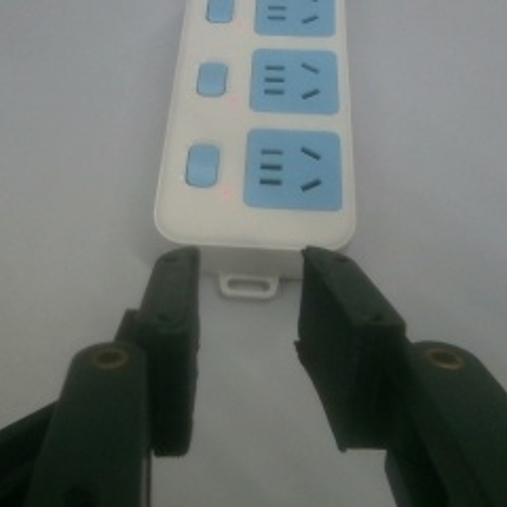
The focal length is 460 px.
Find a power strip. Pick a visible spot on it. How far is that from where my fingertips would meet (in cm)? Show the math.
Where the fingertips would meet: at (246, 288), depth ≈ 11.2 cm
Power strip: at (271, 127), depth ≈ 17.4 cm
Forward = object depth - fingertip depth = 17.4 - 11.2 = 6.2 cm
Right of the fingertips ≈ 1.5 cm
Down from the fingertips ≈ -5.6 cm
Straight-line distance = √(forward² + right² + down²) = √(6.2² + 1.5² + (-5.6)²) = 8.5 cm
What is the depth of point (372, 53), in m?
0.227
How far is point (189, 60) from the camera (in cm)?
19.2
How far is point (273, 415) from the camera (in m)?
0.160
